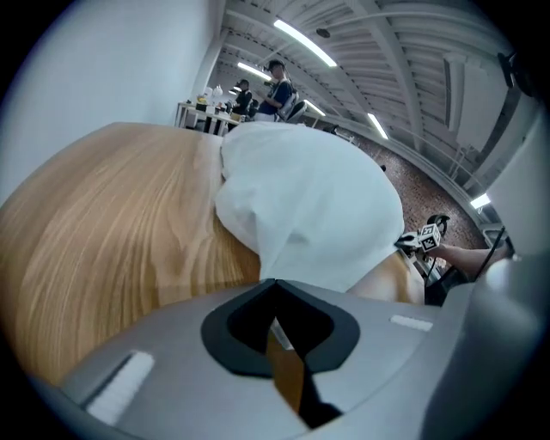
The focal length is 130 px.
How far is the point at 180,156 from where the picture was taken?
0.734 feet

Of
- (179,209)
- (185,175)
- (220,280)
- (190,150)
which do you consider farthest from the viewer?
(190,150)

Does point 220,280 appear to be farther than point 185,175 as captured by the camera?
No

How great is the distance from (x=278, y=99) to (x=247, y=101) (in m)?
1.524

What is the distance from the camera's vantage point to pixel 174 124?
184.4 centimetres

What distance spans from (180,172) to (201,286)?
196mm

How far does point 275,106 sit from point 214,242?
2.013 metres

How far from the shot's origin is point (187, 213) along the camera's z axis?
0.143 m

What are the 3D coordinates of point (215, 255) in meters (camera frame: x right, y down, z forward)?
(-0.060, 0.038, 0.124)

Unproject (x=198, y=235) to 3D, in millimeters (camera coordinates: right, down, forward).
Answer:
(-83, 18, 132)

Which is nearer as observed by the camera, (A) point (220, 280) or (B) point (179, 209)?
(A) point (220, 280)

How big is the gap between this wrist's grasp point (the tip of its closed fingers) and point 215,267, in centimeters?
6.5

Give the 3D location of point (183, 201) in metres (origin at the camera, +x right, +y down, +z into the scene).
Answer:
(-0.121, -0.023, 0.153)

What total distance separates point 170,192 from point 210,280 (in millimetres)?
137

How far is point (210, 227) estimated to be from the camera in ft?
0.476

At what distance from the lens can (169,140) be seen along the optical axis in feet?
0.844

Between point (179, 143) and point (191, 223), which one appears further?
point (179, 143)

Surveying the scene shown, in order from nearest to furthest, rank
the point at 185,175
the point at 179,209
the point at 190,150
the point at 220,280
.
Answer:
1. the point at 220,280
2. the point at 179,209
3. the point at 185,175
4. the point at 190,150

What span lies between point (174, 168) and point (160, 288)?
7.90 inches

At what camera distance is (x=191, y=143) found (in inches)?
11.43

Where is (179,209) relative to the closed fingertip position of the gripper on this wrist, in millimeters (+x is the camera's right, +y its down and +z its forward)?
(-126, -65, 32)

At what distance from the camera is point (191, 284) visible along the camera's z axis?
3.65 inches

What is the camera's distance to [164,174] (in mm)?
169

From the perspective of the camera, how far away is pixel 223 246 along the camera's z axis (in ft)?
0.446

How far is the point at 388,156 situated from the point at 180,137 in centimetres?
560.6
